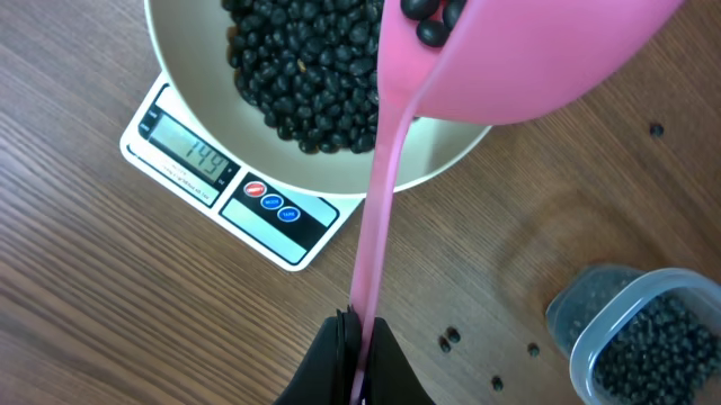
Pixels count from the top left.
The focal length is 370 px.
Operator: Please report the distance between the lens and the spot at column 580, row 126. Measure in mm.
Robot: 282 millimeters
Operator: Give an estimate of the distance between the spot at column 580, row 126 and the spot at column 543, row 132. Measure in mm.
Robot: 30 millimeters
Operator: how far away is the spot at column 435, row 188 from the camera in this shot
Measure in mm.
Robot: 283 millimeters
Operator: How far off is the spot at column 543, row 132 from whoever took this picture? Measure in mm.
Robot: 281 millimeters
Operator: How much extra depth does the spot at column 462, row 286 have over the spot at column 121, row 115? Measure in mm.
Robot: 53 millimeters
Operator: distance the spot at column 121, row 115 and the spot at column 36, row 71
Measure in mm.
Robot: 57 millimeters
